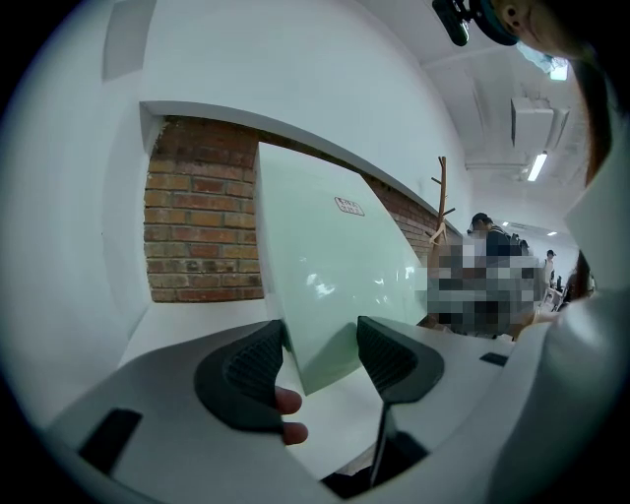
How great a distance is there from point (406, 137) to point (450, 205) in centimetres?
132.6

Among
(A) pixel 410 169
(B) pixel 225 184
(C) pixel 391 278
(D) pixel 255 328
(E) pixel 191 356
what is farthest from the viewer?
(A) pixel 410 169

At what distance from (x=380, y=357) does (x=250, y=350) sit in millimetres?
66

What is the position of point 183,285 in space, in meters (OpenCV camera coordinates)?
(-0.484, 0.136, 0.439)

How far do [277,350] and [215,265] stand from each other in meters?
0.538

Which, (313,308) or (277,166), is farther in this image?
(277,166)

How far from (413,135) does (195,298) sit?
1469 millimetres

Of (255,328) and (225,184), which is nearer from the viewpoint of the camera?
(255,328)

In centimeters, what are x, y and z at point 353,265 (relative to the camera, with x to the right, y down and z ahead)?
(3.3, 1.4, 12.3)

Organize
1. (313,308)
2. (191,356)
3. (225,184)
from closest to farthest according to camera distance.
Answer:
(191,356) → (313,308) → (225,184)

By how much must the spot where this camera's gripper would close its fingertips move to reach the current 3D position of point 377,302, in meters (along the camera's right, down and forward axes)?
(0.045, -0.008, 0.007)

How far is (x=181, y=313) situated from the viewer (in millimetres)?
390

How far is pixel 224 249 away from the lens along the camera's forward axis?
504mm

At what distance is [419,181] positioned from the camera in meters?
0.860

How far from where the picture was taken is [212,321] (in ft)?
1.331

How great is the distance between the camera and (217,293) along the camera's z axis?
511 mm

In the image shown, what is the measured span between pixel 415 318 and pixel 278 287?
0.135 metres

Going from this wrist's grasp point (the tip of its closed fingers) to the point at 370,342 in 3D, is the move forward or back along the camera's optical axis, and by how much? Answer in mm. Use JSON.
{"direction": "back", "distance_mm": 33}

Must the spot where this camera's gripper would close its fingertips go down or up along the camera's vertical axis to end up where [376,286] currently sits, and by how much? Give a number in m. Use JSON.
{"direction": "up", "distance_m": 0.020}

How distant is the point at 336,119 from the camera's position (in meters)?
0.457

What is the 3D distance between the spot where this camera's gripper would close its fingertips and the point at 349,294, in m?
0.026

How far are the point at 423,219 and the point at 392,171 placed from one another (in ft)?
3.109

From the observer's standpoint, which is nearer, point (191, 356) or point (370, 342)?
point (191, 356)

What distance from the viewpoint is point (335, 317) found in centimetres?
10.0

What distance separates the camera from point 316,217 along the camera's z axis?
0.131 metres

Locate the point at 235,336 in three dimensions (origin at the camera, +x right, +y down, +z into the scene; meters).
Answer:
(-0.038, 0.042, 0.061)

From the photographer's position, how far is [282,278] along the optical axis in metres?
0.100
